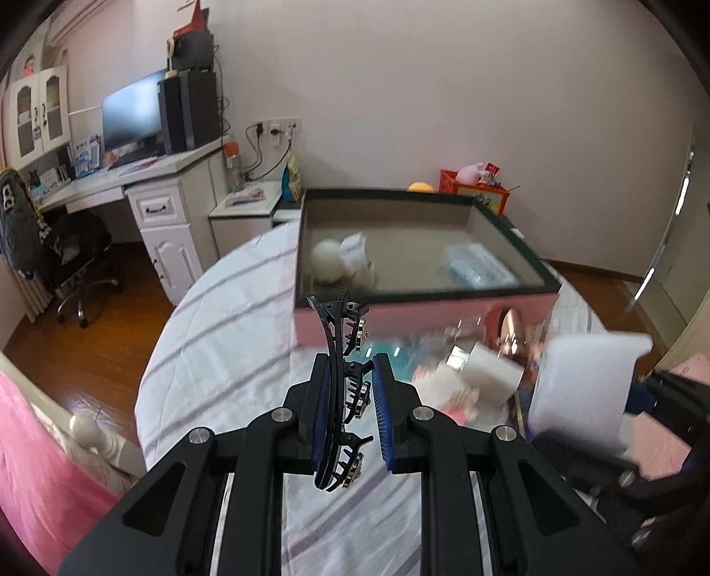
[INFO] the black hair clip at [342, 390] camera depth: 0.11 m.
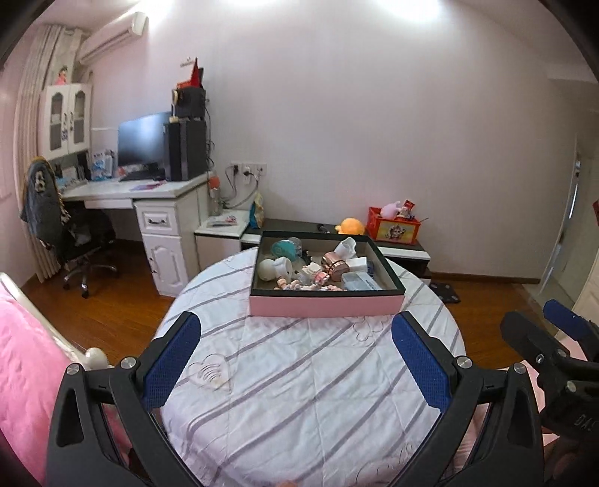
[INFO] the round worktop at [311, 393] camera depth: 0.26 m.
